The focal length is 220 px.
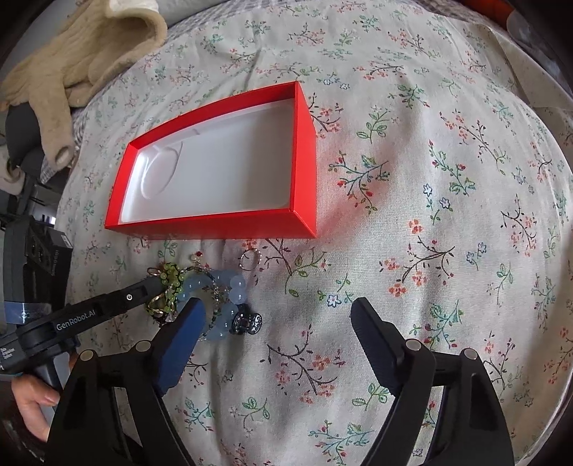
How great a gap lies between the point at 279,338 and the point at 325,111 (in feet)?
0.62

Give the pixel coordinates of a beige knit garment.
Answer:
(72,64)

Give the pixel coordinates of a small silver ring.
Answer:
[250, 258]

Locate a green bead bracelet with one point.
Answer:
[170, 274]

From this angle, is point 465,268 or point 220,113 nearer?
point 465,268

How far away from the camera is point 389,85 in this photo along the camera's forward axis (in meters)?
0.16

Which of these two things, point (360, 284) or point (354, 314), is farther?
point (360, 284)

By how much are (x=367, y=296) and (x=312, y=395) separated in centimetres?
7.7

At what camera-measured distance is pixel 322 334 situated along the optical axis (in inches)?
5.31

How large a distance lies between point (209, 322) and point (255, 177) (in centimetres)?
11.8

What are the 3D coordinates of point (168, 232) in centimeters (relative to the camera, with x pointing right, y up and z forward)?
(-8.8, 0.8, 15.8)

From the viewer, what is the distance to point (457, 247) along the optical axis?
11.9 cm

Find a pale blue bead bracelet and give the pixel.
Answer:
(235, 290)

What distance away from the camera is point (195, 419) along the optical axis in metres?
0.14

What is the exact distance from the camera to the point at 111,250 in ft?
0.71

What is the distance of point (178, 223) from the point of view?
0.13m

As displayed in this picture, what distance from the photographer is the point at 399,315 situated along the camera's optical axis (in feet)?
0.41

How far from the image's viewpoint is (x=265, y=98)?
130 millimetres

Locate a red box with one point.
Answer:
(304,150)

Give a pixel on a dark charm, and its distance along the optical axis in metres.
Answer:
(247,323), 0.144 metres

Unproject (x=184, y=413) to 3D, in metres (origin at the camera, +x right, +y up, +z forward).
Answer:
(-0.088, -0.156, 0.142)

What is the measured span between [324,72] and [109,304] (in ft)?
0.91
